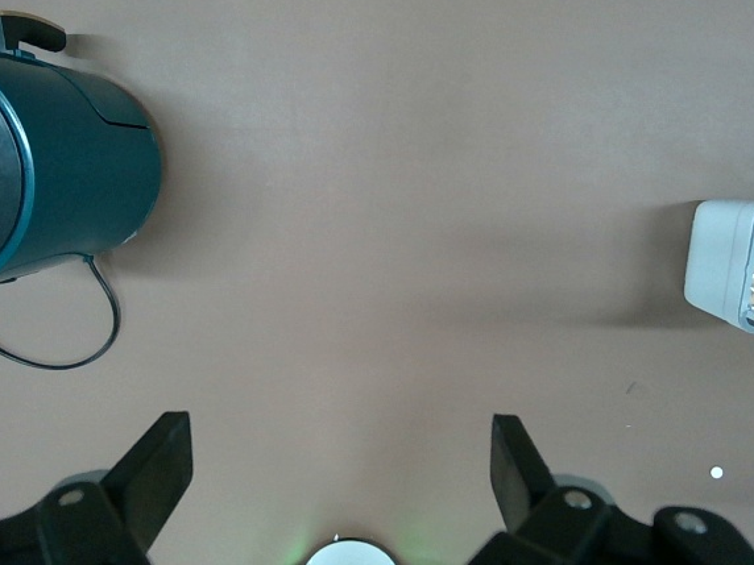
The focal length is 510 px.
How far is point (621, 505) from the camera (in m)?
0.745
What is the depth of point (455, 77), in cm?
64.0
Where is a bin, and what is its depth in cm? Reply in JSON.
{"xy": [724, 269], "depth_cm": 59.5}
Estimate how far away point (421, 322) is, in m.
0.696
